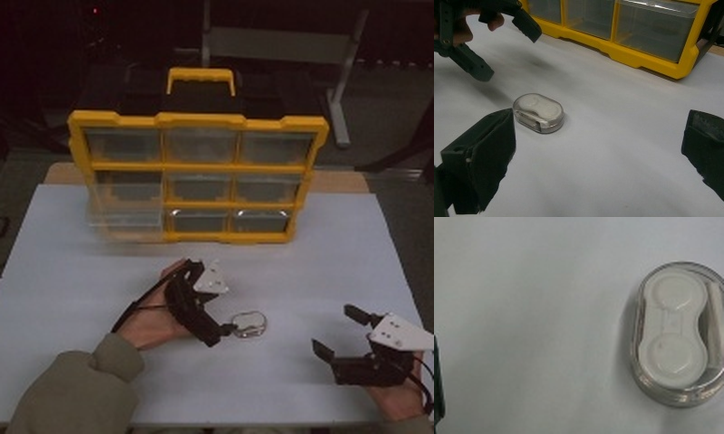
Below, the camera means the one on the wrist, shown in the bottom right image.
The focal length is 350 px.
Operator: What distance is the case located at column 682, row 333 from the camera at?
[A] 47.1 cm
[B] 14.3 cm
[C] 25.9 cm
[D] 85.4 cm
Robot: B
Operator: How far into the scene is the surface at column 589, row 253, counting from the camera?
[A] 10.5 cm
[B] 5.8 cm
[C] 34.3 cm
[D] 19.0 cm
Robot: D
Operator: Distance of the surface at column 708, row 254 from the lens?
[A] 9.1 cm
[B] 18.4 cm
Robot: B
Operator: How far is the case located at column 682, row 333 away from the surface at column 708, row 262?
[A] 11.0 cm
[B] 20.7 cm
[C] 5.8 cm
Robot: C
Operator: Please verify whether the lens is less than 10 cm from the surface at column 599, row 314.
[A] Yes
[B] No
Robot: B
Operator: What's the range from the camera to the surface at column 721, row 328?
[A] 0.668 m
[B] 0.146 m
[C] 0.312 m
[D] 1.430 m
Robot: B
